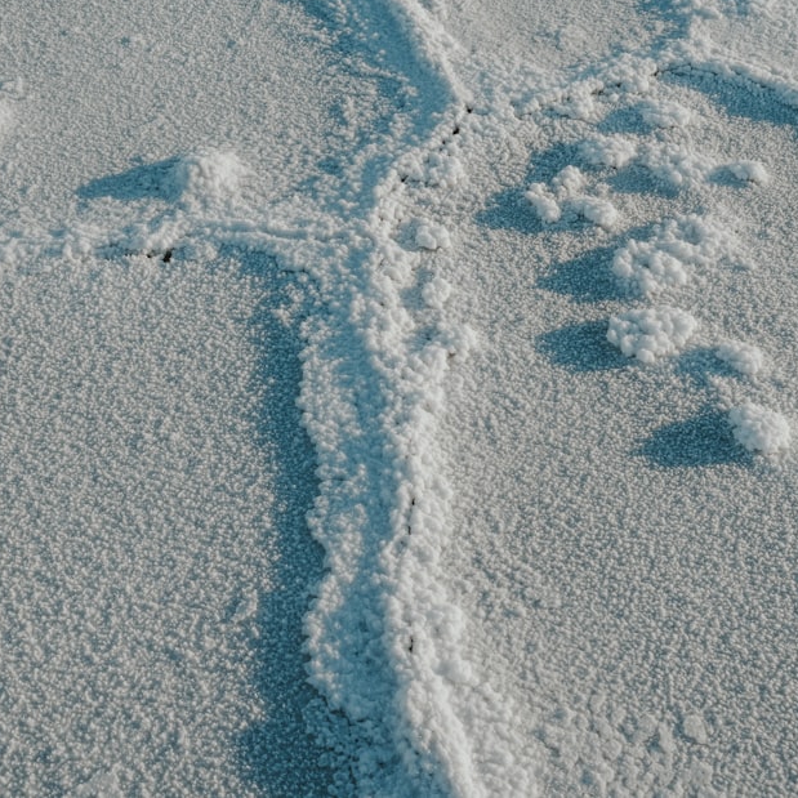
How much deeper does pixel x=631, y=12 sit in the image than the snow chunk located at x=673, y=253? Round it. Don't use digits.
twenty-six centimetres
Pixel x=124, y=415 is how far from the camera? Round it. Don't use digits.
one hundred three centimetres
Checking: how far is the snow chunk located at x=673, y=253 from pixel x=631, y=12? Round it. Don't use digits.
forty centimetres
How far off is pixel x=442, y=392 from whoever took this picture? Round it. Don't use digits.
one hundred three centimetres
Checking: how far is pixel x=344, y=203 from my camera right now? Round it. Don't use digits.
one hundred eighteen centimetres
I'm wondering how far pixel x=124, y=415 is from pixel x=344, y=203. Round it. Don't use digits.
thirty-one centimetres
